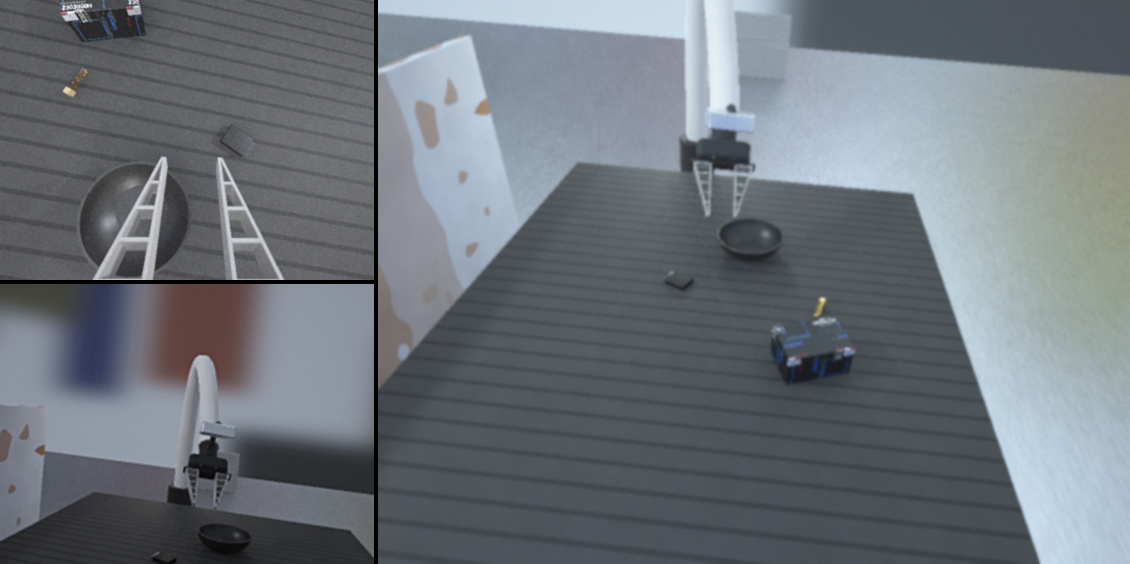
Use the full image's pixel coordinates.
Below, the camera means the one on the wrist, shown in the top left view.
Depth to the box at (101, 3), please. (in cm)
22.4 centimeters
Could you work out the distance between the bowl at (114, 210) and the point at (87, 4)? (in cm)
25.6 centimeters
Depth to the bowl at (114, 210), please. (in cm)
22.5 centimeters
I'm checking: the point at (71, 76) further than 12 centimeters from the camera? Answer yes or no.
Yes
